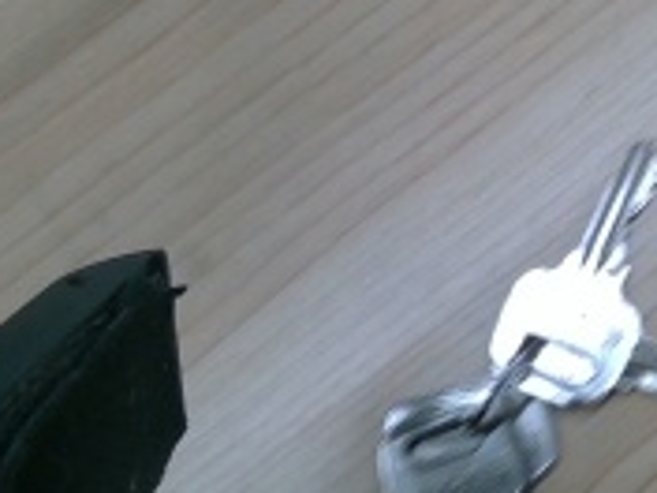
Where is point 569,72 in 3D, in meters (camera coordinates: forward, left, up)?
(0.160, -0.049, 0.035)

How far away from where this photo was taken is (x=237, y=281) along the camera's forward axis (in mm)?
165

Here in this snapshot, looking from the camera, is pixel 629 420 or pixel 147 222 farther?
pixel 147 222

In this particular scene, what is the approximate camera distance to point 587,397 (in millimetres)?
140

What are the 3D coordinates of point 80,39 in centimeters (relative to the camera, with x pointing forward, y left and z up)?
(18.9, 5.4, 4.6)

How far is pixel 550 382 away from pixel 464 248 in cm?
3.1

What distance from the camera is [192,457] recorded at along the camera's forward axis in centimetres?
15.8

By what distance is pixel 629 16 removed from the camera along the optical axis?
6.28 inches

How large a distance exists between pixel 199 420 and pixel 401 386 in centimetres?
3.9

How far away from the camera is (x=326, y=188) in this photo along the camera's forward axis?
0.165 meters

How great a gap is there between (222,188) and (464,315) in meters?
0.057

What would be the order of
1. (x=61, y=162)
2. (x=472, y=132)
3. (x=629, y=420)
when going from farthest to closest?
(x=61, y=162), (x=472, y=132), (x=629, y=420)

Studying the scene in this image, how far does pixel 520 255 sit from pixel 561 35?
0.048m

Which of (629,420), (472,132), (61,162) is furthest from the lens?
(61,162)

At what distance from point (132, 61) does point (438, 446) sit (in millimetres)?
106

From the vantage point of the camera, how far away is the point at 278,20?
0.178m

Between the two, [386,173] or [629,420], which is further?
[386,173]

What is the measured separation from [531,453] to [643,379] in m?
0.024

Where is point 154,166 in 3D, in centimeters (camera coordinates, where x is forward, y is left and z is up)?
(17.6, 3.5, 1.7)

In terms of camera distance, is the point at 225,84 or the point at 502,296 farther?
the point at 225,84

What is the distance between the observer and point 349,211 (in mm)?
163

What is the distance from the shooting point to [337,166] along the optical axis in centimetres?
16.6

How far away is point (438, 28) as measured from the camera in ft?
0.554
